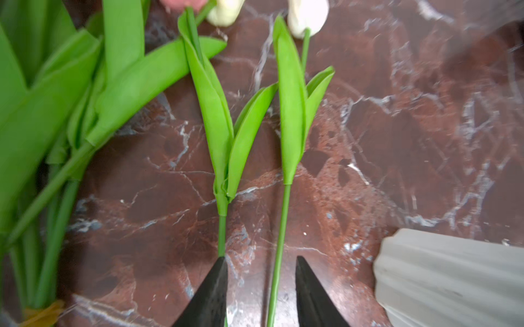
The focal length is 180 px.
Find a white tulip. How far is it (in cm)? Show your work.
Location: (308, 11)
Edge pixels: (287, 19), (326, 19)
Apparent span = 326 - 287 = 39 px
True span ≈ 3.4 cm
Distance from the camera = focal length * true span / apparent span = 180 * 3.4 / 39 = 15.7 cm
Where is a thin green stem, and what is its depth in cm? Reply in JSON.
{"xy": [273, 296], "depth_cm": 13.3}
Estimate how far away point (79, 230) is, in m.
0.111
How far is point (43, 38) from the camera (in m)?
0.097
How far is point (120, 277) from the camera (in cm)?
11.4
